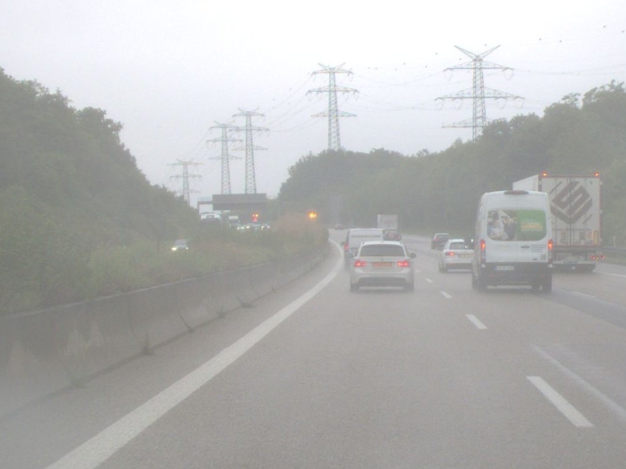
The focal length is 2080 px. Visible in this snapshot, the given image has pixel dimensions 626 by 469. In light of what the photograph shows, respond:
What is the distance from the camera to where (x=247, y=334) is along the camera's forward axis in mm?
31814

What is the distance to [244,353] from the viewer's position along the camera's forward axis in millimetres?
27042

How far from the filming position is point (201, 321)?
32522mm

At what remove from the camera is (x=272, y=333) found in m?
32.6

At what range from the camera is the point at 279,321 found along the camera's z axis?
36762 mm

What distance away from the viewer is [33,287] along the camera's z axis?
18504 millimetres

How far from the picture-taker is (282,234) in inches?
2469
